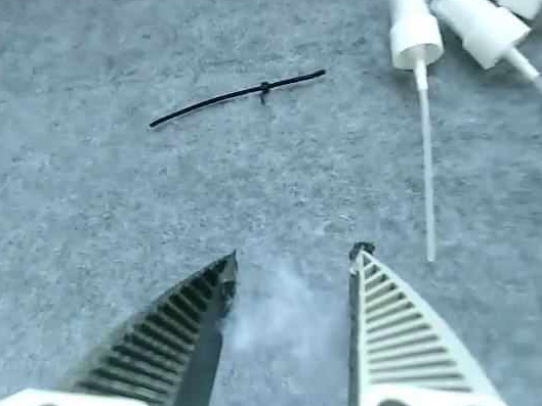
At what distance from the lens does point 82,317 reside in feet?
0.905

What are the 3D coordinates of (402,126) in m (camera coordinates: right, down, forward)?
(0.063, -0.037, 0.226)

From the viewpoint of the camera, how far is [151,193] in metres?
0.268

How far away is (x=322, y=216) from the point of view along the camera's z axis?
23.4 cm

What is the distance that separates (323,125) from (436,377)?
0.169 meters

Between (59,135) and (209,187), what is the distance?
0.115 m

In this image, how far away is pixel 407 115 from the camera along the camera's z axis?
0.226 meters

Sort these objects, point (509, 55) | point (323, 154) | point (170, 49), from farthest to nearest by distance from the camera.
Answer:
point (170, 49) → point (323, 154) → point (509, 55)

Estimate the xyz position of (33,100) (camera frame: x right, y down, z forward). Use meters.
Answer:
(-0.160, -0.069, 0.305)

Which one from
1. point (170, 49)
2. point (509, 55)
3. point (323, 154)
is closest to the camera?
point (509, 55)

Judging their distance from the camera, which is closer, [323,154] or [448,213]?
[448,213]

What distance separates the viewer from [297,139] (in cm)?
24.2

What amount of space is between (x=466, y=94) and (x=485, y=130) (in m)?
0.019

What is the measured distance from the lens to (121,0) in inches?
11.41

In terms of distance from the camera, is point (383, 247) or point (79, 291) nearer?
point (383, 247)

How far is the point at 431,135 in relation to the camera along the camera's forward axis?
0.726ft

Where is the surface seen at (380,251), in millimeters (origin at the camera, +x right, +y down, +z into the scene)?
(52, 23, 225)

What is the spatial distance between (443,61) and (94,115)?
20.3cm

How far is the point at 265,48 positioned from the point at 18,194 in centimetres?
18.8

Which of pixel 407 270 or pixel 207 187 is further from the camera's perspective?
pixel 207 187

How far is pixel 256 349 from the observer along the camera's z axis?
9.47 inches

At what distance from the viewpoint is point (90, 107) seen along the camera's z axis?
0.288 m

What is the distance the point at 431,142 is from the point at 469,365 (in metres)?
0.152
